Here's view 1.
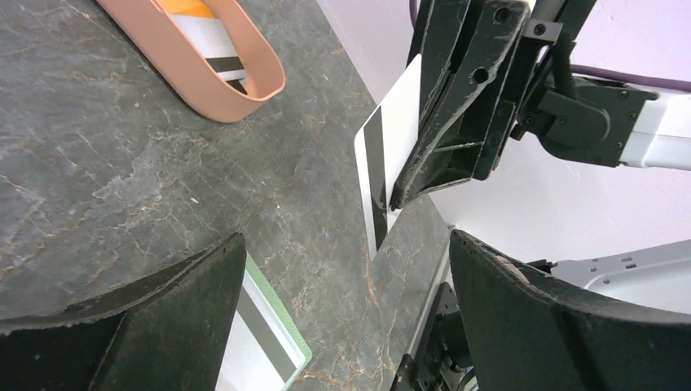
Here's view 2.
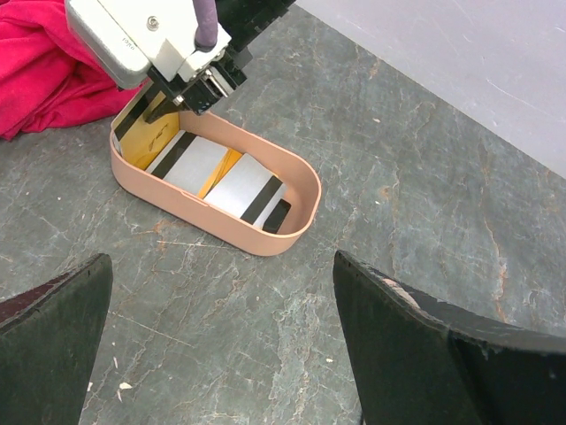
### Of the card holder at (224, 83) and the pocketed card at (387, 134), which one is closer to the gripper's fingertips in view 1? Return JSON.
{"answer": "pocketed card"}

